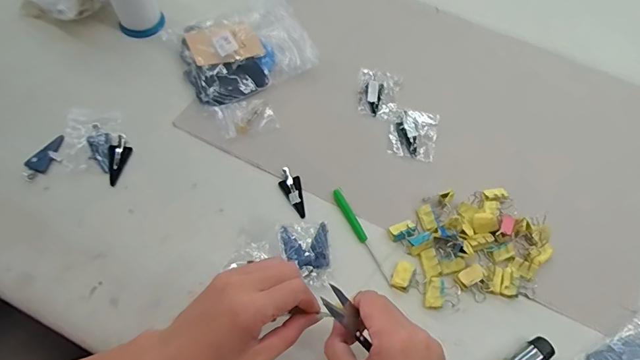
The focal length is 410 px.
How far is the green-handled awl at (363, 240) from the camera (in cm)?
44.9
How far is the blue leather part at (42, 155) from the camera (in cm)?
47.4
